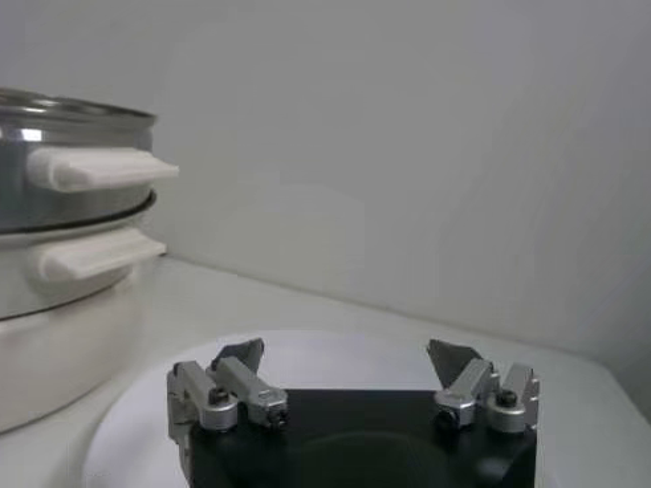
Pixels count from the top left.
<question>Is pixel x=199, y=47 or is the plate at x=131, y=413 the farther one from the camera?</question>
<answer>I think pixel x=199, y=47.</answer>
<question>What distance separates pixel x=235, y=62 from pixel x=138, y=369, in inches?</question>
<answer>Roughly 16.1 inches.</answer>
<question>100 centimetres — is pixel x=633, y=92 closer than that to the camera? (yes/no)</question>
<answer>yes</answer>
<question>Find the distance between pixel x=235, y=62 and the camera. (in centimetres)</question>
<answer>It's about 58.5 centimetres away.</answer>
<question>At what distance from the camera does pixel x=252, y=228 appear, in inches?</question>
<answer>24.6 inches, roughly.</answer>
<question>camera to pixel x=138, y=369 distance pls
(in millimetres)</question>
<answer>Estimated at 394 millimetres.</answer>
